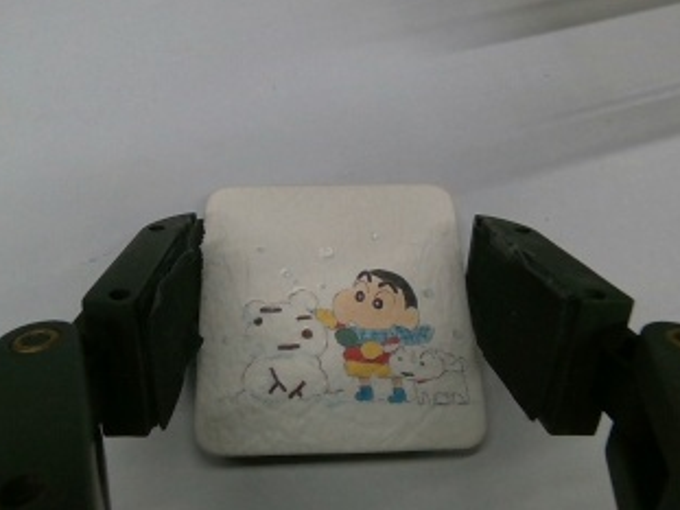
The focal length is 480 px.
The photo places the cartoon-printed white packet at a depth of 8.5cm.
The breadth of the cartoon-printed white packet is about 5.0cm.
